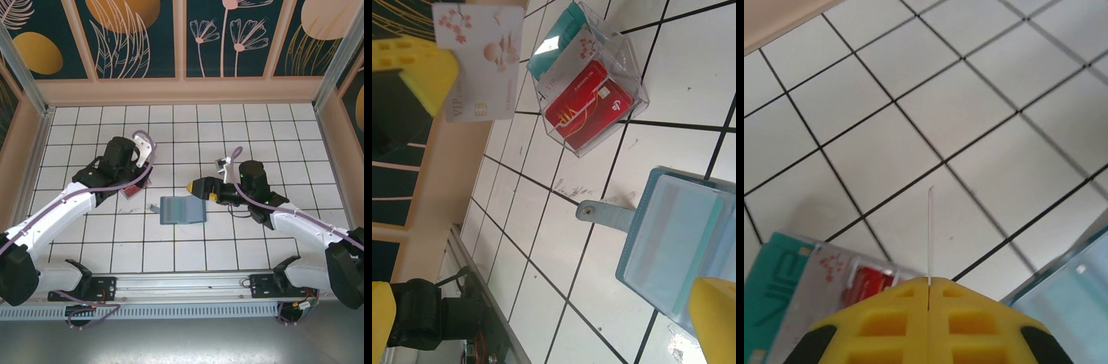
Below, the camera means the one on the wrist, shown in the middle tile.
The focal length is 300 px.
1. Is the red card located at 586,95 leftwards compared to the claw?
no
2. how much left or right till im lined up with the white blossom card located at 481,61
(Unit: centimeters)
left 3.8
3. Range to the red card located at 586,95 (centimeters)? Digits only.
30.4
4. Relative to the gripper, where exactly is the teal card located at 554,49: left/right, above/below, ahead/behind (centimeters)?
right 1.9 / up 5.9 / forward 29.6
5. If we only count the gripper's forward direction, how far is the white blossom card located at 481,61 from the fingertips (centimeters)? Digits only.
14.8
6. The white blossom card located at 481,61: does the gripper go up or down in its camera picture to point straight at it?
up
